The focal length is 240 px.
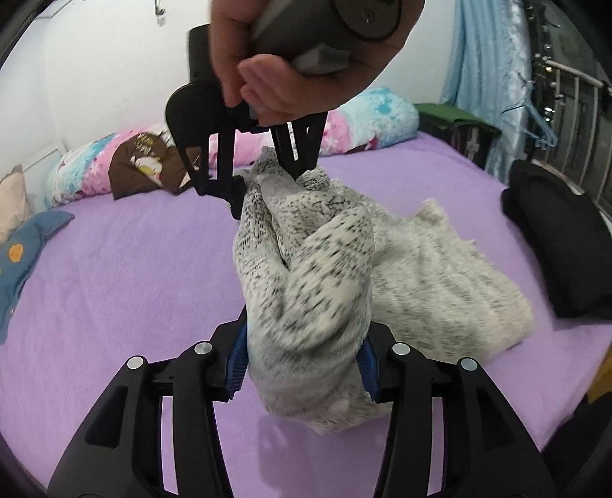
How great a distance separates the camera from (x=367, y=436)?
0.194 m

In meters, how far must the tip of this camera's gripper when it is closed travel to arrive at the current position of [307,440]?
0.182

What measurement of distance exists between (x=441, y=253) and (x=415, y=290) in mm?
105

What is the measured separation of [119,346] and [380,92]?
1260mm

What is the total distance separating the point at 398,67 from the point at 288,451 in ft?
5.178

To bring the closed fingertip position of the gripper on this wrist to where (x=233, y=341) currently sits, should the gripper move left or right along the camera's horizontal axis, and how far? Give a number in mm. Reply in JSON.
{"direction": "left", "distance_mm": 28}

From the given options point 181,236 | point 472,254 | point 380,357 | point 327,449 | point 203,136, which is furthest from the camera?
point 181,236

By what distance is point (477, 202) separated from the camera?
0.526m

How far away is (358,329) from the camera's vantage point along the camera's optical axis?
8.8 centimetres

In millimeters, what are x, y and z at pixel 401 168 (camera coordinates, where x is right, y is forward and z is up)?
(337, 725, 280)

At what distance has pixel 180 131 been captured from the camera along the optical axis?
5.17 inches

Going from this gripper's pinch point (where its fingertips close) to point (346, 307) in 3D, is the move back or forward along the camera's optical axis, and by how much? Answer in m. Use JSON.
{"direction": "back", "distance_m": 0.048}

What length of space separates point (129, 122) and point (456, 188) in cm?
155.6

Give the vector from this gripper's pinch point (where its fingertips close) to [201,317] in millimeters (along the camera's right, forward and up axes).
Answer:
(-156, 201, -69)

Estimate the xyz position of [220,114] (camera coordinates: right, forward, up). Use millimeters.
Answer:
(-57, 138, 94)

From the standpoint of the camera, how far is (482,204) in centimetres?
51.7

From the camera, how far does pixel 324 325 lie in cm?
7.9

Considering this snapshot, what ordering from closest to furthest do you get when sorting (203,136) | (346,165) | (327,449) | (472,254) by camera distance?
1. (203,136)
2. (327,449)
3. (472,254)
4. (346,165)

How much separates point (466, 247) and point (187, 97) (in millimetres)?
460

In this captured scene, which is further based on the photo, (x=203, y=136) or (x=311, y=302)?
(x=203, y=136)

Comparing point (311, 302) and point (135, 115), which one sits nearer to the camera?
point (311, 302)

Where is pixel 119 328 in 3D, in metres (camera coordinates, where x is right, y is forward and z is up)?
(-0.320, 0.303, -0.137)

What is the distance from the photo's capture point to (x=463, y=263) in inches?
12.77

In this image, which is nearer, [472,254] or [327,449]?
[327,449]

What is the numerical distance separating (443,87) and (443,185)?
3.372ft

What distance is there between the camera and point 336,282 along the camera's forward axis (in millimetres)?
85

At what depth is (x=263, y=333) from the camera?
0.085 meters
